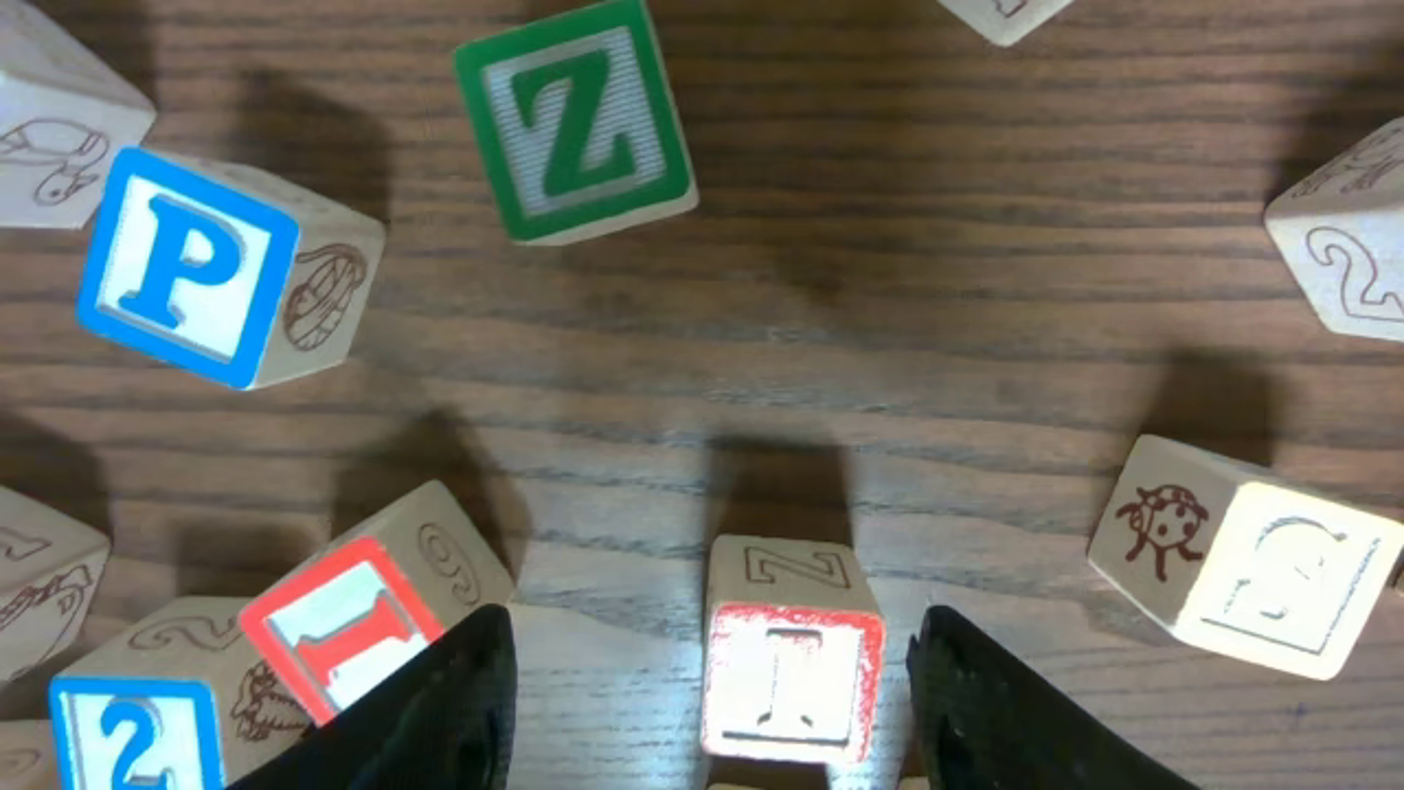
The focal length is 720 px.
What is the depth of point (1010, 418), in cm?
14.3
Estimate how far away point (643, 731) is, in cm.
15.9
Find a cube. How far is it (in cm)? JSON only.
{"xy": [567, 95], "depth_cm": 10.4}
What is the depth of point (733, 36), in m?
0.13
